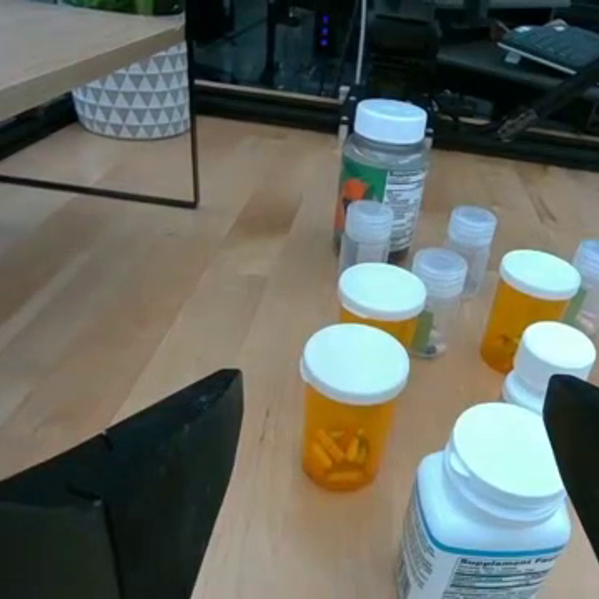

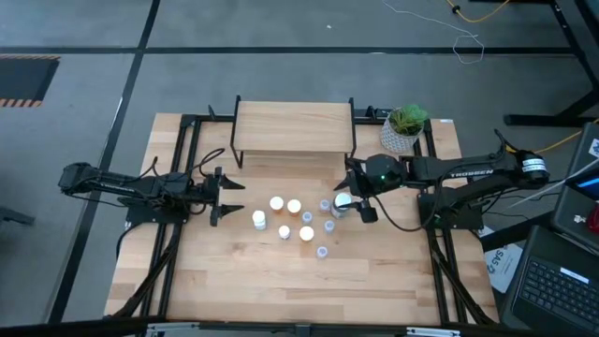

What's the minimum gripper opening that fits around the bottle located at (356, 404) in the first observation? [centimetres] roughly 4.0 centimetres
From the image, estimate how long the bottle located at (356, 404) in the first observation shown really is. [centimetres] 7.9 centimetres, roughly.
